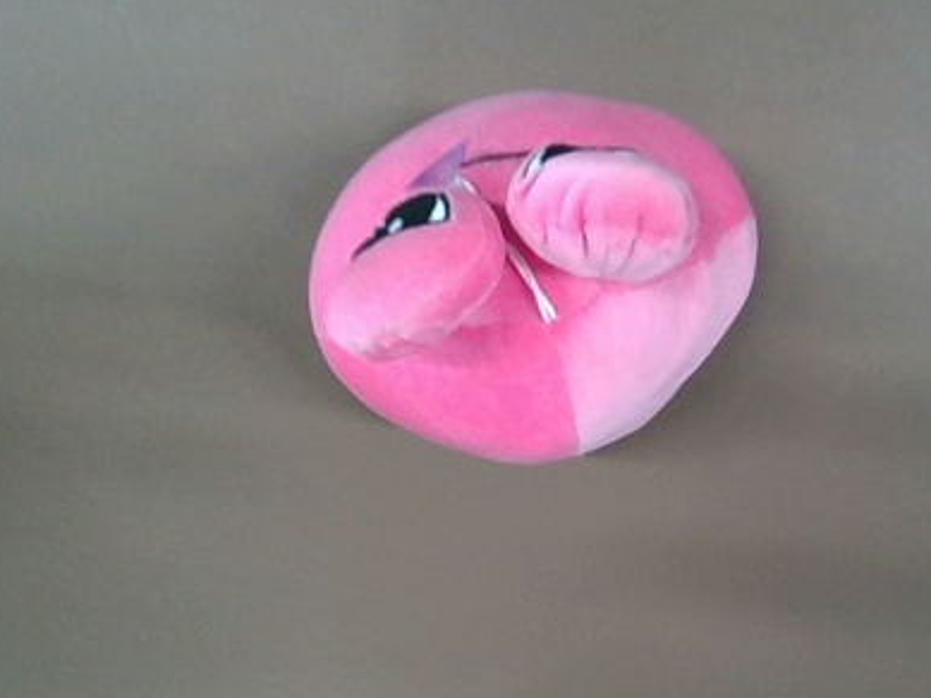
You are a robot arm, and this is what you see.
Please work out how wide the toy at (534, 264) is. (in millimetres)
142 mm.

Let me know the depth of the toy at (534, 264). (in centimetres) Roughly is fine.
30 cm.

